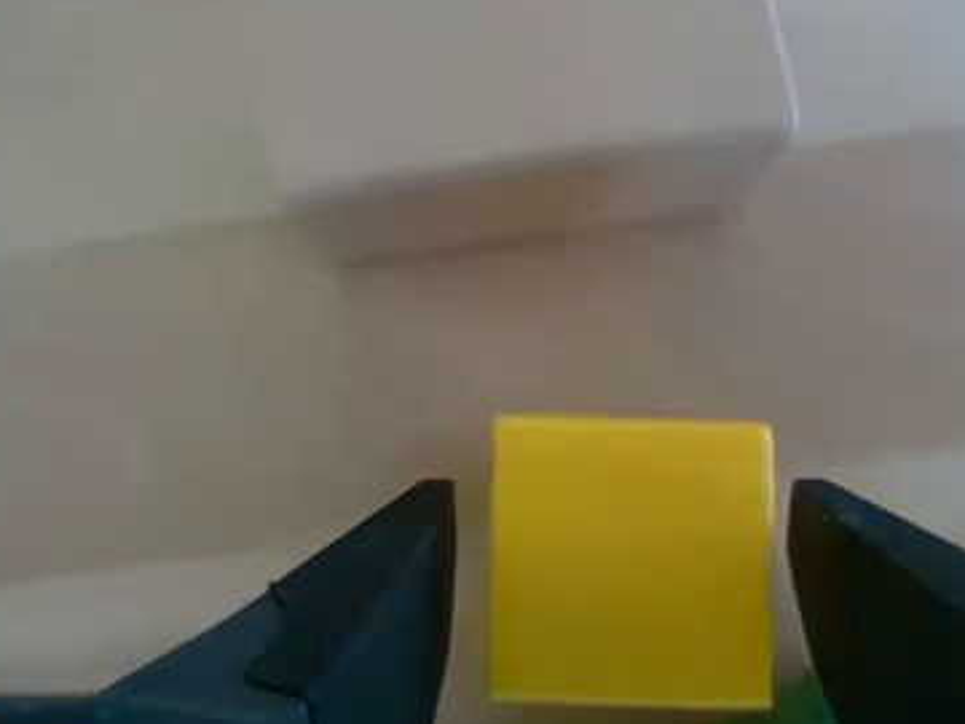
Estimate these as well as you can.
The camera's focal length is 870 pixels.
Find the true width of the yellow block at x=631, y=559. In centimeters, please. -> 3.0 centimeters
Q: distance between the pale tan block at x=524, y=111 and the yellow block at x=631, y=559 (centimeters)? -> 5.2 centimeters
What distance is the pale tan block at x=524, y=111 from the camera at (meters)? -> 0.101 meters
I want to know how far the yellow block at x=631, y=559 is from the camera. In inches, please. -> 3.7 inches
